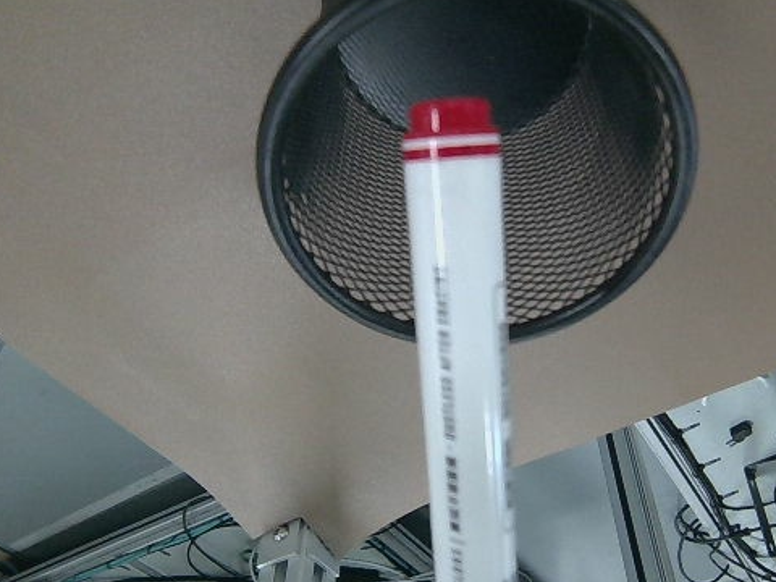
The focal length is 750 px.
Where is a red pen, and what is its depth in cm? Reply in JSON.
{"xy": [464, 419], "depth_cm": 11.0}
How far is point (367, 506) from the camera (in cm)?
41.0
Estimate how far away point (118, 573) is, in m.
1.880
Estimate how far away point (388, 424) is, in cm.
36.8
